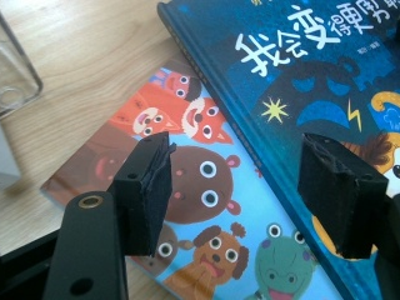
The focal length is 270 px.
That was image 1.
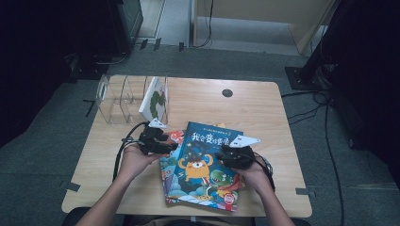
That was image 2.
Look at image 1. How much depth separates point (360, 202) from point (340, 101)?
Approximately 3.9 in.
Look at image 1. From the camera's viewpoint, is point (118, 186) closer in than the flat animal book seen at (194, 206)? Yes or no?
Yes.
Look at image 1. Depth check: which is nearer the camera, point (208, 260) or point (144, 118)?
Point (208, 260).
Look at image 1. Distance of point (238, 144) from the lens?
Approximately 6.1 in.
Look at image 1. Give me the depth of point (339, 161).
Approximately 3.1 in.
